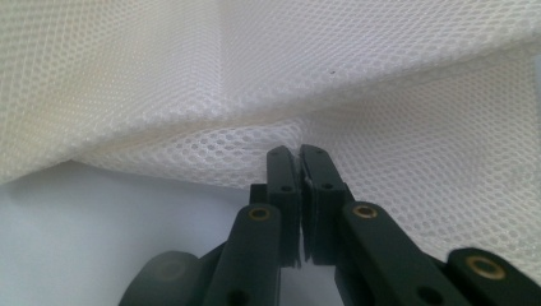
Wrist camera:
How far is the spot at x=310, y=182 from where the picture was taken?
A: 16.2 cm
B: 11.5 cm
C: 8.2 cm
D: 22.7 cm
C: 8.2 cm
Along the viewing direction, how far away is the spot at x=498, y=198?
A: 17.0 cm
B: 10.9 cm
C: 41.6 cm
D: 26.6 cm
B: 10.9 cm
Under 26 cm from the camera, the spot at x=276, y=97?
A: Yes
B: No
A: Yes
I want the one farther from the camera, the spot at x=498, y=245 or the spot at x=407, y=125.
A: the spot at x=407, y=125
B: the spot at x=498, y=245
A: the spot at x=407, y=125
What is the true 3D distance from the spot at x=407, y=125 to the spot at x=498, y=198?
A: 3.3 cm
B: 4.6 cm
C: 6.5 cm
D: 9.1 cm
B: 4.6 cm
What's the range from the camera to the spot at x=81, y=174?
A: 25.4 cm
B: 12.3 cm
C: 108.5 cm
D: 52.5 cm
B: 12.3 cm
